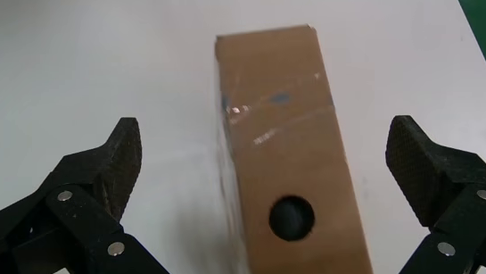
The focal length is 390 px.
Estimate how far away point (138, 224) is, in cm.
39.5
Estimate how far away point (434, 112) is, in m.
0.445
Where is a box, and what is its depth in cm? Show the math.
Position in the image: (298, 203)
Endpoints: (236, 175), (344, 154)
Apparent size = √((344 - 236)² + (175 - 154)²) = 110 px
Physical size ≈ 4.9 cm
Distance from the camera = focal length · physical size / apparent size = 390 · 4.9 / 110 = 17.4 cm
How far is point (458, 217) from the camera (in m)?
0.091
